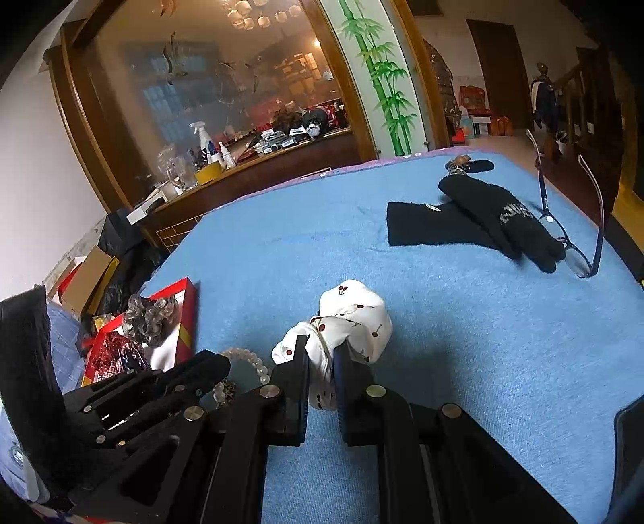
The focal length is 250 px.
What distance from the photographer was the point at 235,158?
80.9 centimetres

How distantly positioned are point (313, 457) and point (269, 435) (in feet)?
0.417

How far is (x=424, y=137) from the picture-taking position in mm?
748

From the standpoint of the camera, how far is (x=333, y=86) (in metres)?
0.672

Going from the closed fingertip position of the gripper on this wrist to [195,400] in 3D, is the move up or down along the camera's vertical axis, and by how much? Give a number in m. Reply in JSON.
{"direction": "down", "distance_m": 0.038}

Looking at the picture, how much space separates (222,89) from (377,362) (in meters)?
1.080

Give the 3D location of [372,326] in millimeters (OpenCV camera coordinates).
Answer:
(28, 25, 125)

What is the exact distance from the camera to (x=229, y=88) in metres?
0.723

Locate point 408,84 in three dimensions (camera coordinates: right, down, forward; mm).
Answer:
(316, -673, 619)

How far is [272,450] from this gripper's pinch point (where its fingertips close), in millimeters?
120

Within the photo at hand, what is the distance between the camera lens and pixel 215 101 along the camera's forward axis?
2.533 feet

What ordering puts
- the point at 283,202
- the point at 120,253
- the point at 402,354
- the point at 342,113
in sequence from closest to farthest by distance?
1. the point at 402,354
2. the point at 283,202
3. the point at 342,113
4. the point at 120,253

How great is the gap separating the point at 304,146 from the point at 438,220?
574 millimetres

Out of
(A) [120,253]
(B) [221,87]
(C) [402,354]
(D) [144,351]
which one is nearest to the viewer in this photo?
(C) [402,354]

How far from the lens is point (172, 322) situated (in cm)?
34.4

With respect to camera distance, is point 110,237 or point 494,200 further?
point 110,237

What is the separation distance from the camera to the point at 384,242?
0.324m

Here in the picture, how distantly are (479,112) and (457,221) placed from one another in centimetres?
415.7

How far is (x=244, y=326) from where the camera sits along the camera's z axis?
0.959 feet

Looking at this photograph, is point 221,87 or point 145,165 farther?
point 145,165

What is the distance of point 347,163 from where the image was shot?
74.0 cm

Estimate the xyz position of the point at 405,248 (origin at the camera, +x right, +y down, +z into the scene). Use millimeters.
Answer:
(112, -38, 300)

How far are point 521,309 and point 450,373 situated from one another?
10.0cm

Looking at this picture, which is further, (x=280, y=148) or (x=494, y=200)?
(x=280, y=148)

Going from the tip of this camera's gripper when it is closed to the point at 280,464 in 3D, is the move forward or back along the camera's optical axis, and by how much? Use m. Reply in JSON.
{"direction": "forward", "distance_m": 0.027}

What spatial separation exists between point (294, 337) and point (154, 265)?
134.0 centimetres

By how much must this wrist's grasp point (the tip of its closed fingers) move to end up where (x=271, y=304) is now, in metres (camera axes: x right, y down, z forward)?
(-0.059, -0.004, 0.176)
